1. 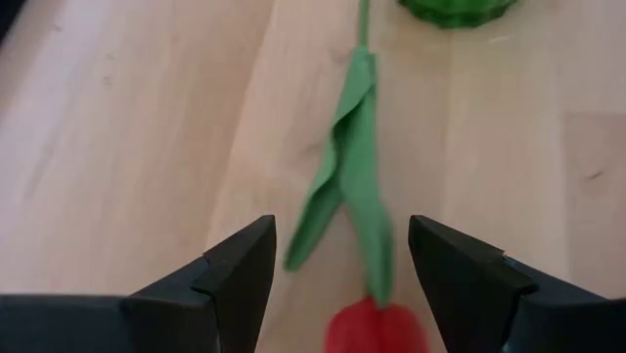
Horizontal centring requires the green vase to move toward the left.
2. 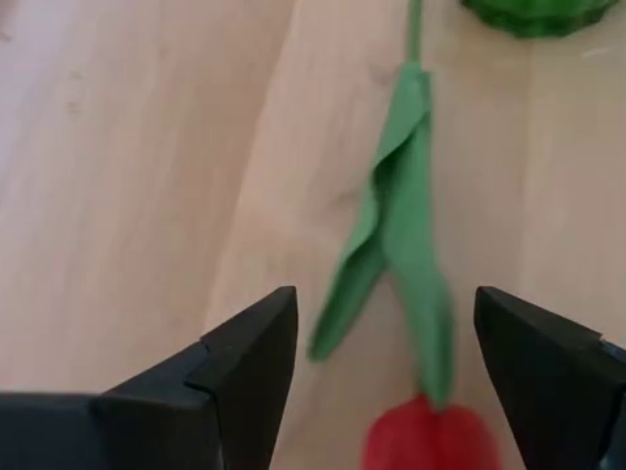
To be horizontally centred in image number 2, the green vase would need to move left.
